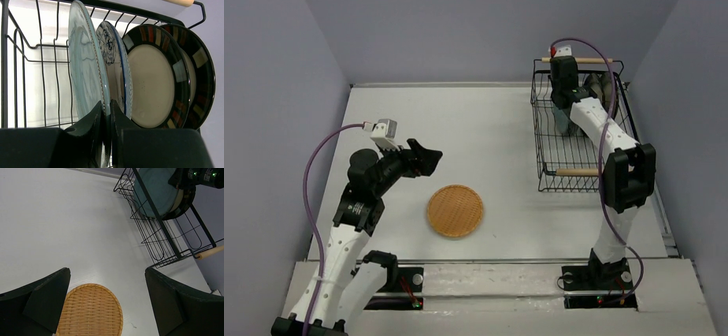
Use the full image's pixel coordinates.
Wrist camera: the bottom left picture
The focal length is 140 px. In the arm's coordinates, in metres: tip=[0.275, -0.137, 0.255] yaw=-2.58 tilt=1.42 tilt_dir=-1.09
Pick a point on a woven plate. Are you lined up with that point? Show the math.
Woven plate: pixel (90, 311)
Where the gripper would land if lowered straight down: (63, 303)
Error right in the picture ≈ 0.067 m
Error up in the picture ≈ -0.016 m
Picture right, in the arm's axes = (cos(yaw), sin(yaw)) = (cos(-2.58), sin(-2.58)) = (-0.846, -0.533)
Picture up, in the arm's axes = (-sin(yaw), cos(yaw)) = (0.533, -0.846)
Move = error right × picture right + error up × picture up = 0.067 × (-0.846, -0.533) + (-0.016) × (0.533, -0.846) = (-0.065, -0.022) m
Goal = tip + move = (0.275, -0.137) + (-0.065, -0.022) = (0.210, -0.159) m
Distance to move = √((-0.065)² + (-0.022)²) = 0.069 m
Lined up (within 0.02 m)? 0.069 ≥ 0.02, so no
